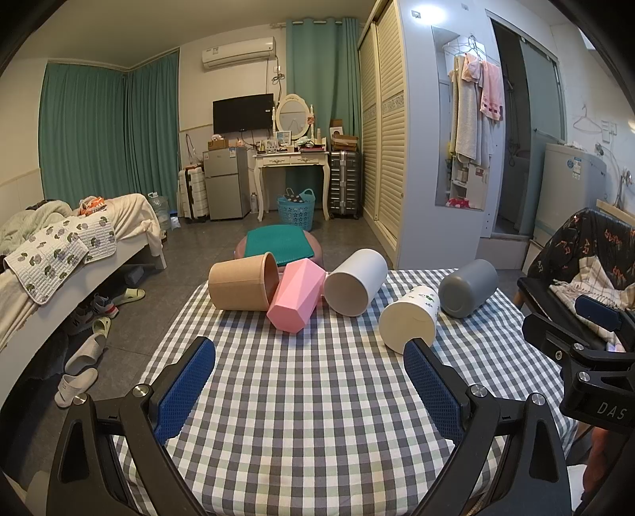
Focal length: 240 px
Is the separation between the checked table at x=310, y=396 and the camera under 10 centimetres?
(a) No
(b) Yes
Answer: a
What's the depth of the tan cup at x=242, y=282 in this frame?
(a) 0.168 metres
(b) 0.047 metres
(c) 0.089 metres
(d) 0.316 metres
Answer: d
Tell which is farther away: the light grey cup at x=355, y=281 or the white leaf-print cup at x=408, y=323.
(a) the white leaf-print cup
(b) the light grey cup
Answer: b
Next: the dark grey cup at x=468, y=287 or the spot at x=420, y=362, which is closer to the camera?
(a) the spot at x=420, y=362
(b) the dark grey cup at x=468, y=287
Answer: a
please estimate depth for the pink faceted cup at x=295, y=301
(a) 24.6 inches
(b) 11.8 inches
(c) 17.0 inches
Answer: b
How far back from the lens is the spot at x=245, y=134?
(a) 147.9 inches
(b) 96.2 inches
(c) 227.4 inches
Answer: b
